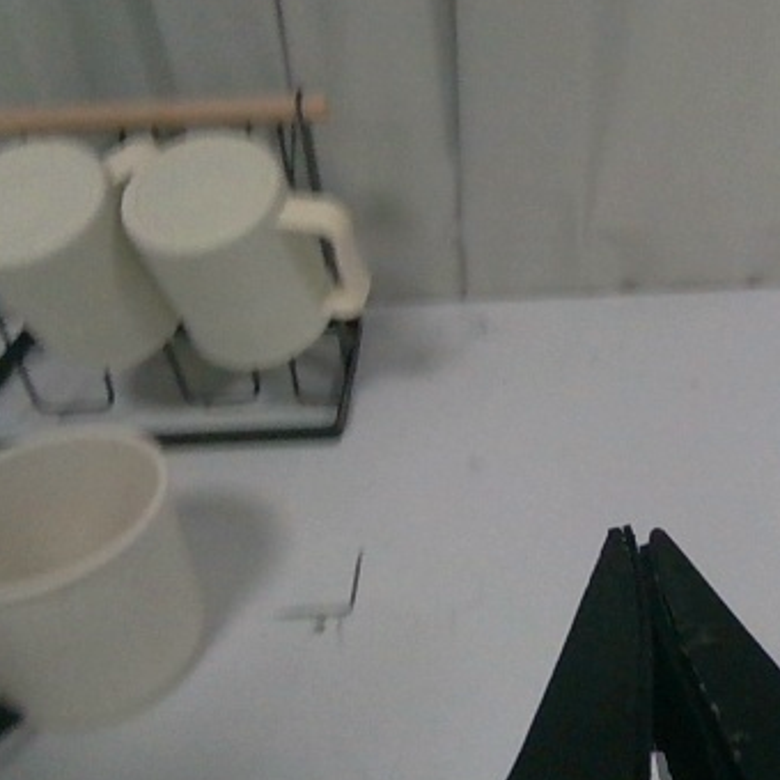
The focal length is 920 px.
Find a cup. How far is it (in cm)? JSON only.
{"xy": [53, 554], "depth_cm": 40.4}
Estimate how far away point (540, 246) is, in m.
0.608
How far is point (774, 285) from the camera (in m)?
0.644
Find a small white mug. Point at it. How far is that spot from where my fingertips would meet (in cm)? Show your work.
Where the fingertips would meet: at (598, 546), depth ≈ 10.0 cm
Small white mug: at (33, 221), depth ≈ 41.0 cm
Ahead = object depth - fingertip depth = 41.0 - 10.0 = 31.0 cm
Right of the fingertips ≈ -23.1 cm
Down from the fingertips ≈ -7.7 cm
Straight-line distance = sqrt(ahead^2 + right^2 + down^2) = sqrt(31.0^2 + (-23.1)^2 + (-7.7)^2) = 39.4 cm
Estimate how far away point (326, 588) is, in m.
0.425
